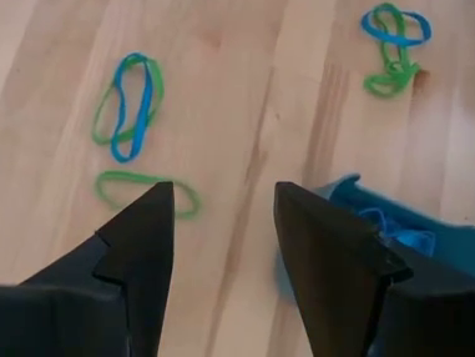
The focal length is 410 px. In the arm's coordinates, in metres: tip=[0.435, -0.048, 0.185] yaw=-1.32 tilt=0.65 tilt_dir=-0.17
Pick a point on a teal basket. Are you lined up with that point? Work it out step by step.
Teal basket: pixel (468, 251)
Where the gripper would land, going straight down: (123, 224)
Offset right in the image ≈ 0.260 m
Offset up in the image ≈ -0.021 m
Image right, in the arm's axes = (cos(yaw), sin(yaw)) = (cos(-1.32), sin(-1.32)) = (0.248, -0.969)
Image up, in the arm's axes = (-sin(yaw), cos(yaw)) = (0.969, 0.248)
Move = offset right * image right + offset up * image up = 0.260 * (0.248, -0.969) + (-0.021) * (0.969, 0.248) = (0.044, -0.257) m
New position = tip + move = (0.435, -0.048) + (0.044, -0.257) = (0.479, -0.305) m
Distance to move = sqrt(0.044^2 + (-0.257)^2) = 0.261 m
Lined up (within 0.02 m)? 0.261 >= 0.02, so no
